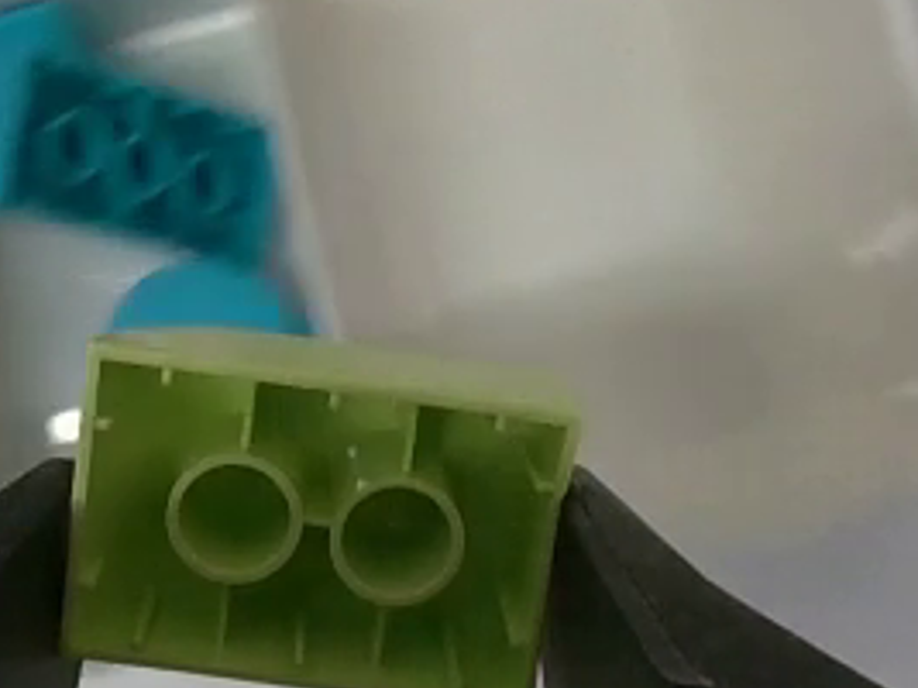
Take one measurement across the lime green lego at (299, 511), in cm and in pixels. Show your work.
True size ≈ 4.5 cm
Edges: (76, 481), (550, 545)
Size in pixels = √((550 - 76)² + (545 - 481)²) = 478 px
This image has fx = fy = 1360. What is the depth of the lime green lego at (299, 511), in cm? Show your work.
Distance from the camera = focal length × true size / size in pixels = 1360 × 4.5 / 478 = 12.8 cm
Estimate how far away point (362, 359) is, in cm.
14.2
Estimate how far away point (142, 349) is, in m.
0.124
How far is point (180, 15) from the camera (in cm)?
30.0
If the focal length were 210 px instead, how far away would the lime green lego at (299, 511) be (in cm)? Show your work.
Distance from the camera = focal length × true size / size in pixels = 210 × 4.5 / 478 = 2.0 cm
